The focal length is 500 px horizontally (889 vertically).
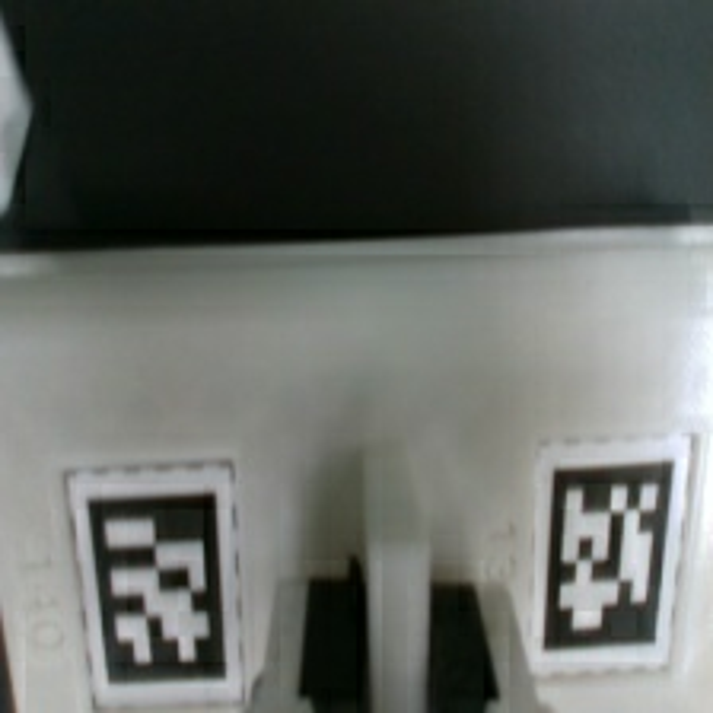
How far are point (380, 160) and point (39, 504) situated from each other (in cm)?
6.8

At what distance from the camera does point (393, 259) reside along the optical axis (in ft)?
0.250

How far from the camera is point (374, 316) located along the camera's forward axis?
7.7cm

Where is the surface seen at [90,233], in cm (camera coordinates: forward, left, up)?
(10.0, 5.4, 1.3)

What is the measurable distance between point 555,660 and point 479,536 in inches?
0.78

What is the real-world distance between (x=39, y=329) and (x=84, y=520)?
0.72 inches

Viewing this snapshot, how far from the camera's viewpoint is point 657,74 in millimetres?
100

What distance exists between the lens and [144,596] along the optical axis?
0.083 m

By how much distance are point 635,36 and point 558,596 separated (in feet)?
0.205

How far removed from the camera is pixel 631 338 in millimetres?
80

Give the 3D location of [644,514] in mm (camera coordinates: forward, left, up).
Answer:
(84, -47, -15)

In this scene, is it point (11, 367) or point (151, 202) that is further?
point (151, 202)

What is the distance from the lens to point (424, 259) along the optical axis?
76 mm

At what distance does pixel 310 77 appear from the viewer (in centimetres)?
9.6

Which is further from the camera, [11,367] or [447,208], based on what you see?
[447,208]

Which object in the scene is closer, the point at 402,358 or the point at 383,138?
the point at 402,358

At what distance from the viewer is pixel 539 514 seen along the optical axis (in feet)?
0.274

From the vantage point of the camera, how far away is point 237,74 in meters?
0.096

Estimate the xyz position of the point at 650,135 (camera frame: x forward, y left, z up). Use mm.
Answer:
(101, -58, 24)

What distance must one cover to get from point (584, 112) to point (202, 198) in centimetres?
7.6
